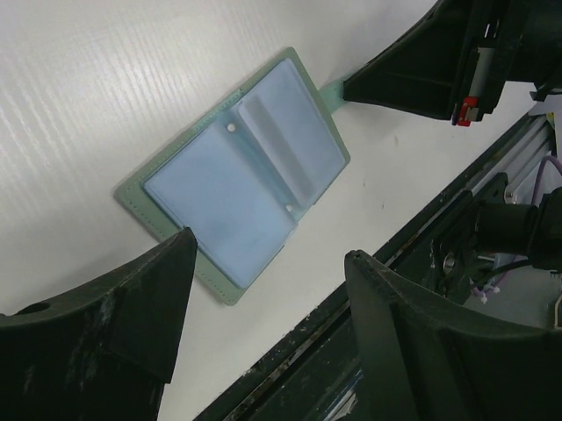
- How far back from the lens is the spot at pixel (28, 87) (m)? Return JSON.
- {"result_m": 0.160}
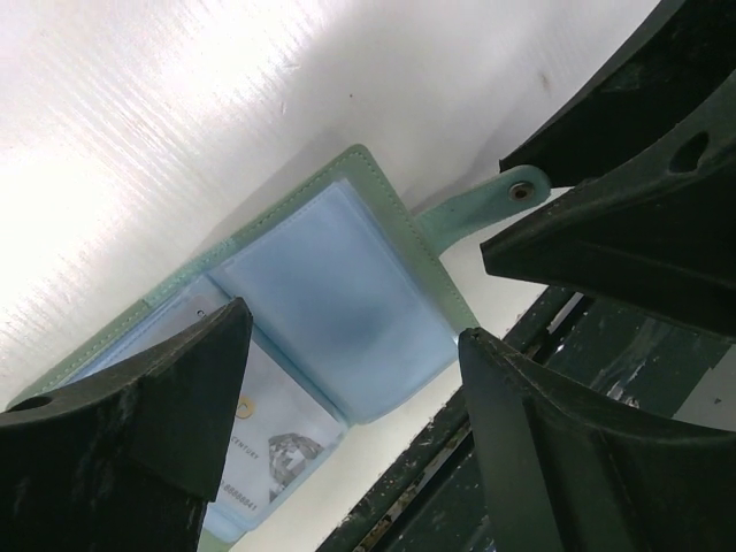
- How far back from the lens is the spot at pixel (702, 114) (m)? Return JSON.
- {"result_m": 0.095}
